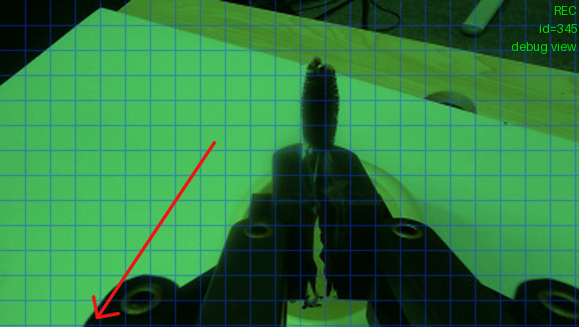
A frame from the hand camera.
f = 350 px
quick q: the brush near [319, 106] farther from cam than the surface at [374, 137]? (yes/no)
No.

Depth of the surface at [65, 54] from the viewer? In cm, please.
50.1

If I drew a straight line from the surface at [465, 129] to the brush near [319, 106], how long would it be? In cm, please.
25.0

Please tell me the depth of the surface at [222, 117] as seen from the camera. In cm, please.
36.2

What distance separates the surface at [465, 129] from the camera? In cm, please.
29.9

